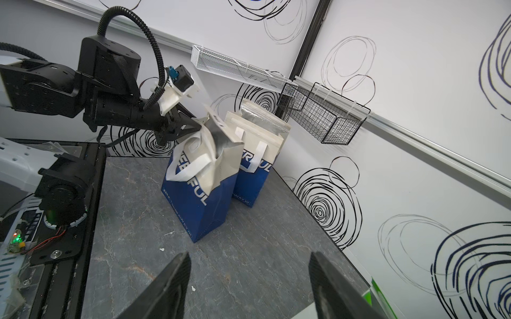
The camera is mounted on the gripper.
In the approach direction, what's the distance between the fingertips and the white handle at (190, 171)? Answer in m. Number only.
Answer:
0.276
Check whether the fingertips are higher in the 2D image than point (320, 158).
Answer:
no
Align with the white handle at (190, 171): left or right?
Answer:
left
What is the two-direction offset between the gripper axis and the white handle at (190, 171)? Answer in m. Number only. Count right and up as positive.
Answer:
[-0.134, -0.110]
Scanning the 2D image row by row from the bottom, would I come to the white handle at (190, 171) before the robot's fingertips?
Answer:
no
